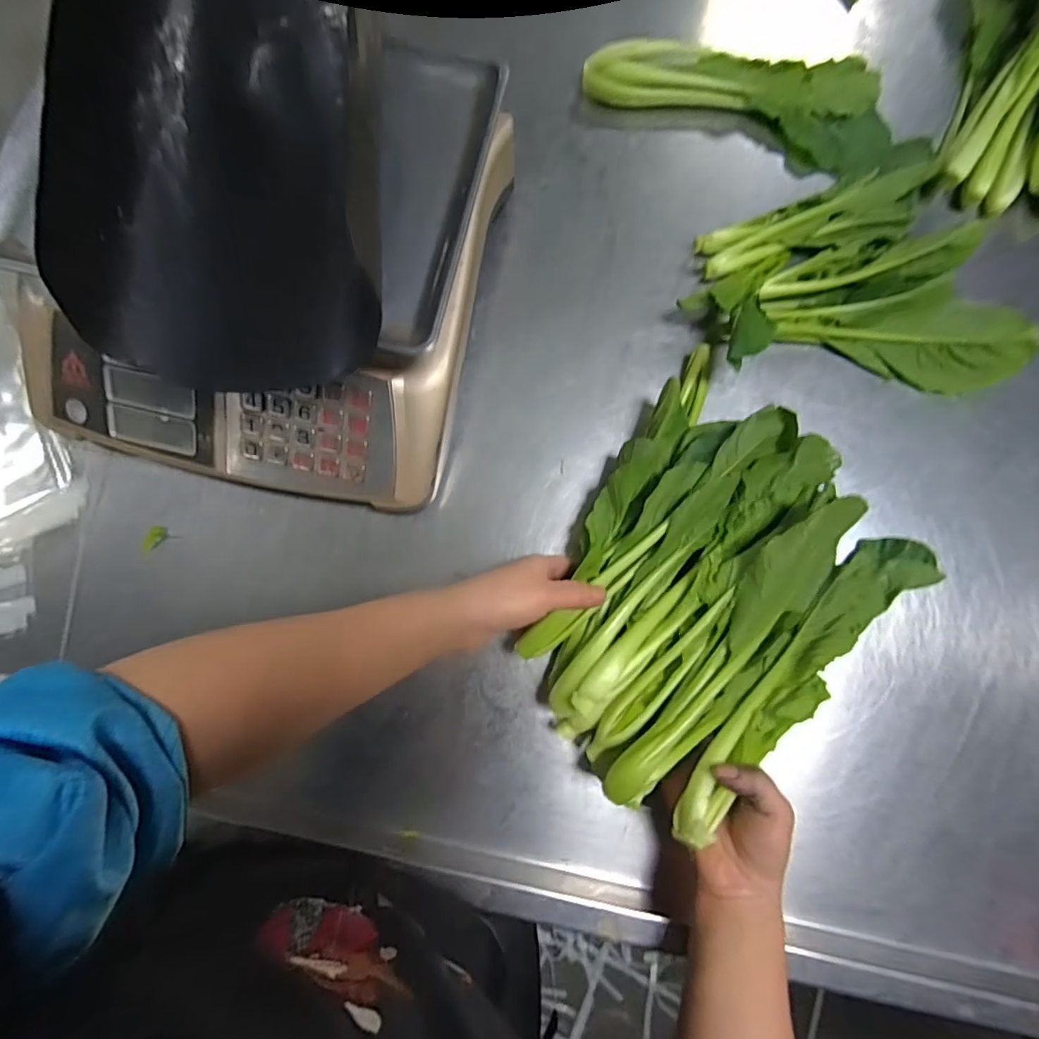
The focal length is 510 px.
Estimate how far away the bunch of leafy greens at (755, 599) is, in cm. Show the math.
Endpoints: (822, 436), (561, 736)
Real size: about 30.7 cm
Size in pixels = sqrt((822 - 561)^2 + (736 - 436)^2) = 398 px
Depth = focal length * real size / size in pixels = 510 * 30.7 / 398 = 39.3 cm
